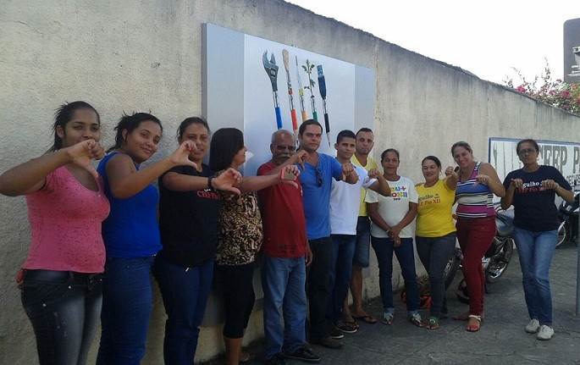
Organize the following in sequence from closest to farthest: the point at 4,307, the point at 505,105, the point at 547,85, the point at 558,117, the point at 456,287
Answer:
the point at 4,307, the point at 456,287, the point at 505,105, the point at 558,117, the point at 547,85

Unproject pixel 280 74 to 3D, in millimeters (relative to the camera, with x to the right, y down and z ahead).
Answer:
(-81, -942, 4309)

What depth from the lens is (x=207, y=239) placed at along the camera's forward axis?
3051 millimetres

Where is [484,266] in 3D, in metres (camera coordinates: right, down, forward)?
(2.38, 1.02, 6.05)

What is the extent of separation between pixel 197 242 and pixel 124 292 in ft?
1.85

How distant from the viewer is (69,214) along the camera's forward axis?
2.24 metres

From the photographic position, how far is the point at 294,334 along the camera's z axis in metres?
3.94

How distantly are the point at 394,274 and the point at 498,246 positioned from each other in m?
1.37

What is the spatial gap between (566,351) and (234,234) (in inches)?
122

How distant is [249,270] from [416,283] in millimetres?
2207

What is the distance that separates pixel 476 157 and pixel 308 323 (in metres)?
4.34

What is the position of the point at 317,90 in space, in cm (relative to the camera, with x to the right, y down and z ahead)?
(27, -88, 471)

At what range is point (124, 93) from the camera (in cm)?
318

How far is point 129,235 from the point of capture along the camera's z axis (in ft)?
8.50

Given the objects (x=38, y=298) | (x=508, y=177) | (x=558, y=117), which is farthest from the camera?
(x=558, y=117)

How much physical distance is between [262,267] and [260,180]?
3.22ft

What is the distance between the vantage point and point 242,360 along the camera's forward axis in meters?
3.94

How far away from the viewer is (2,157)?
2625 mm

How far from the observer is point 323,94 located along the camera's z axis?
4.77m

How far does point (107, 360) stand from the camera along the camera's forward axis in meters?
2.69

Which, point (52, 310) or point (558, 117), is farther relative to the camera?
point (558, 117)

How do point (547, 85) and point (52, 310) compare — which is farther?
point (547, 85)

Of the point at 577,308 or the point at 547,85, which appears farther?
the point at 547,85
